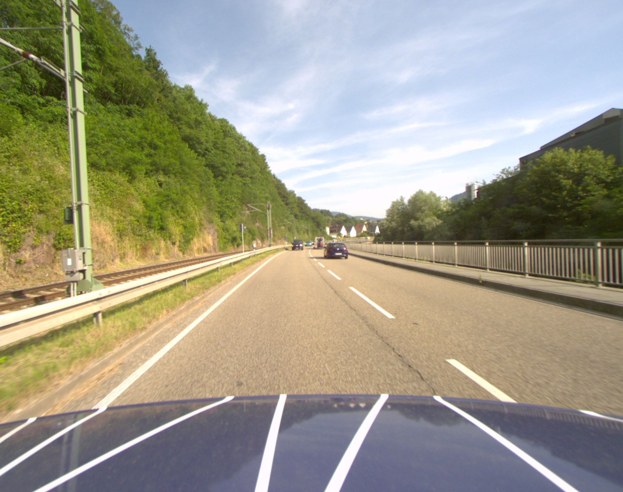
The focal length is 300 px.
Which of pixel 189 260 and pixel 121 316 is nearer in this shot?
pixel 121 316

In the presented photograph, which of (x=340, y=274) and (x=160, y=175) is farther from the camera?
(x=160, y=175)

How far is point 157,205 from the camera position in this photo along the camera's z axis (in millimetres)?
25911

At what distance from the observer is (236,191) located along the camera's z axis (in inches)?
2275

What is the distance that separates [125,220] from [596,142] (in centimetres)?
5597

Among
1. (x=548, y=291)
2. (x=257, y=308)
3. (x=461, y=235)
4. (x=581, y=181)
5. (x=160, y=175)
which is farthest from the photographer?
(x=461, y=235)

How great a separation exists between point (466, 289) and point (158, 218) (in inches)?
989

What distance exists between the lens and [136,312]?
5889 millimetres

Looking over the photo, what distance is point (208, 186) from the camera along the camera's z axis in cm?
4949

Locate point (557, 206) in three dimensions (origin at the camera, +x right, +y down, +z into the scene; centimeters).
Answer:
(2782, -452, 3735)

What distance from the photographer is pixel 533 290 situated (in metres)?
8.87

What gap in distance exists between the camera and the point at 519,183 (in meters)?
45.4

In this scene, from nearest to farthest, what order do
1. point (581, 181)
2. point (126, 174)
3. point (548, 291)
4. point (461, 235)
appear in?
point (548, 291), point (126, 174), point (581, 181), point (461, 235)

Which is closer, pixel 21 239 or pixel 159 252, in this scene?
pixel 21 239

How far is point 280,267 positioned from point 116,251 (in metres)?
11.5

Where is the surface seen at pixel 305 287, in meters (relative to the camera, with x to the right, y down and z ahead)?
(-0.29, 1.48, 10.88)

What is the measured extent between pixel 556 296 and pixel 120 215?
24.5m

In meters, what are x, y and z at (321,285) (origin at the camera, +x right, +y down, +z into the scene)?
(0.27, 1.45, 11.24)

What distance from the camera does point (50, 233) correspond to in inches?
546

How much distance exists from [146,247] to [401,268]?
1956cm

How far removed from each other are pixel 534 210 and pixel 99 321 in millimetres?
45321

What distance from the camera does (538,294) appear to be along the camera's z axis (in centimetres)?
840

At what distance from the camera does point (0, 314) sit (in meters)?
6.88
